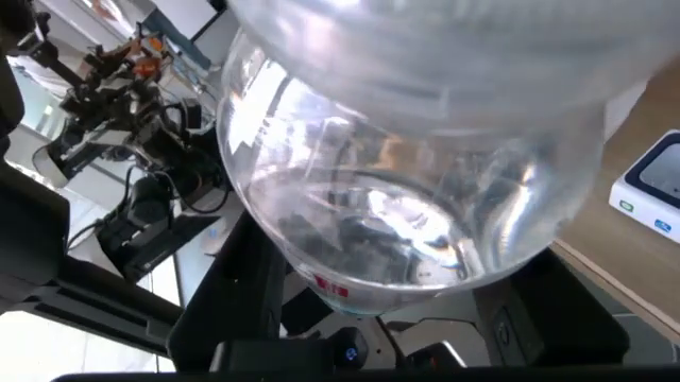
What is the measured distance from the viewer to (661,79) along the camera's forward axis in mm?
569

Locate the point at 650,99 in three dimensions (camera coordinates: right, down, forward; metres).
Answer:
(0.511, -0.148, 0.565)

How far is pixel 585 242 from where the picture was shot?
50.9 cm

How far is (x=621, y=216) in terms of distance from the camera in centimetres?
50.1

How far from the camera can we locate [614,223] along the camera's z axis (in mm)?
502

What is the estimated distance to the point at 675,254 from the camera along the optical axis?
0.45m

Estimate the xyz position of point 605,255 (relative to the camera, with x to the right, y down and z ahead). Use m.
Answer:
(0.377, 0.093, 0.488)

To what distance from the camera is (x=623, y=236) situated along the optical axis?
1.602ft

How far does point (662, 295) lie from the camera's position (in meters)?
0.43

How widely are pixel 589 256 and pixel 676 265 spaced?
9.0 cm

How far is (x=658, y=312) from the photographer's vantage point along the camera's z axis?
42.7 centimetres

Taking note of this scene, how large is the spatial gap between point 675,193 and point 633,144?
0.13 meters

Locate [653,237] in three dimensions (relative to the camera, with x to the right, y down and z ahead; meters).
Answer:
(0.429, 0.065, 0.468)

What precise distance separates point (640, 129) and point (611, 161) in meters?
0.07

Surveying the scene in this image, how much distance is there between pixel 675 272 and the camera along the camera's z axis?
440mm
